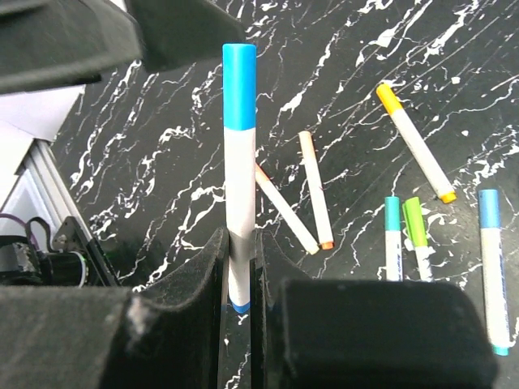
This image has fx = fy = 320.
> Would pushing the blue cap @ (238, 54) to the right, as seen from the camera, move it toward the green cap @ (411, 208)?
yes
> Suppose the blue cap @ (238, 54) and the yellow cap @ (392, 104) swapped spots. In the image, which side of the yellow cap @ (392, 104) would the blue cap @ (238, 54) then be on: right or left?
right
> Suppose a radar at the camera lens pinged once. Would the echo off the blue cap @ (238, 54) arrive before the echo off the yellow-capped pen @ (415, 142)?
yes
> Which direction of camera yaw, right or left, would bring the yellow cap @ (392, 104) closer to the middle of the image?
right
